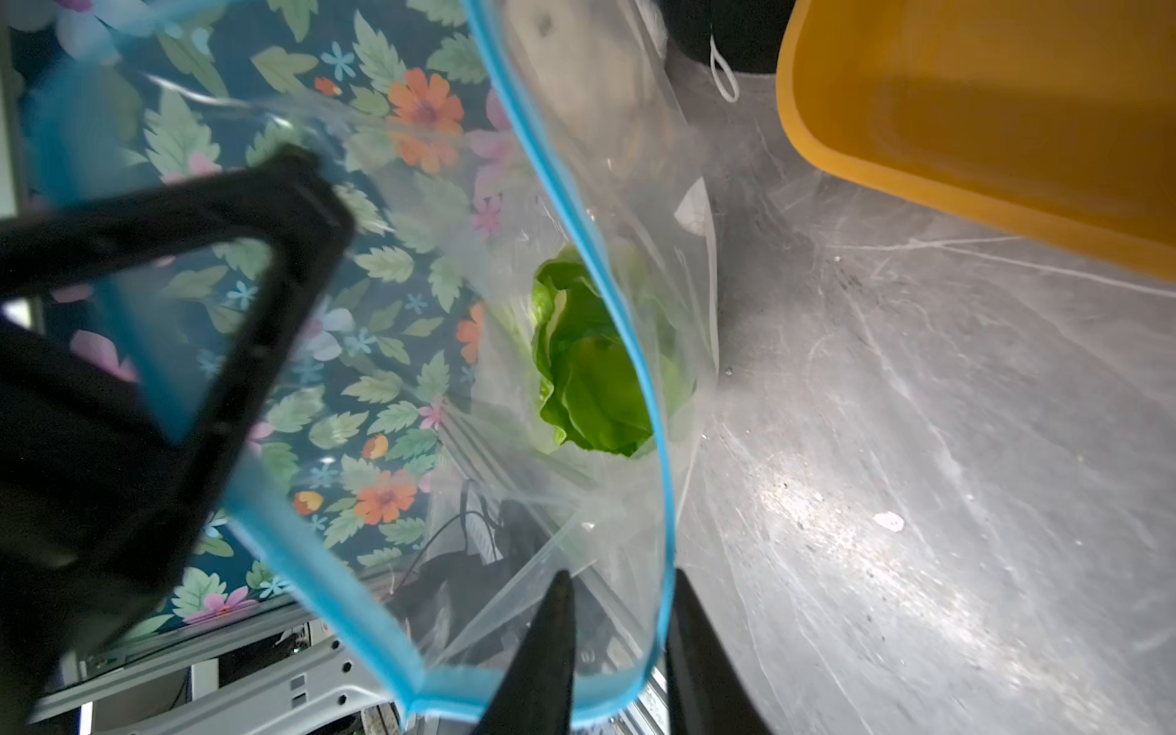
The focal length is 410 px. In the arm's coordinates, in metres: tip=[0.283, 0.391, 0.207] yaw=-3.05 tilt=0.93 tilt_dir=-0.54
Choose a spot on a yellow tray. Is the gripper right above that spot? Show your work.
Yellow tray: pixel (998, 111)
Where the gripper would land: (867, 467)
Gap right in the picture ≈ 0.056 m
Gap up in the picture ≈ 0.157 m
Picture right, in the arm's axes = (cos(yaw), sin(yaw)) = (cos(-3.05), sin(-3.05)) = (-0.996, -0.091)
Picture up, in the arm's axes = (-sin(yaw), cos(yaw)) = (0.091, -0.996)
Move = gap right × picture right + gap up × picture up = 0.056 × (-0.996, -0.091) + 0.157 × (0.091, -0.996) = (-0.041, -0.161) m
Target = tip + move = (0.283, 0.391) + (-0.041, -0.161) = (0.242, 0.230) m
Length of the move = √((-0.041)² + (-0.161)²) = 0.166 m
Lined up (within 0.02 m)? 0.166 ≥ 0.02, so no
